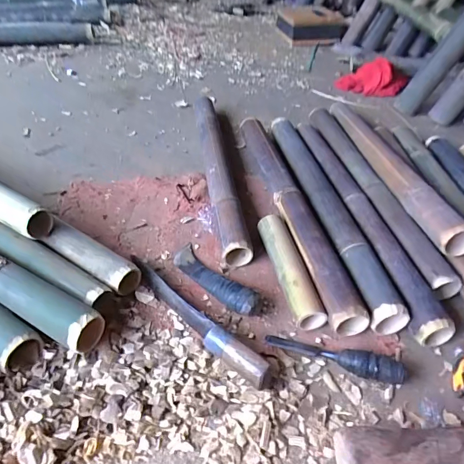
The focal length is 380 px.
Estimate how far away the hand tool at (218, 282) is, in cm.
66.2
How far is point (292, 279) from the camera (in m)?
0.652
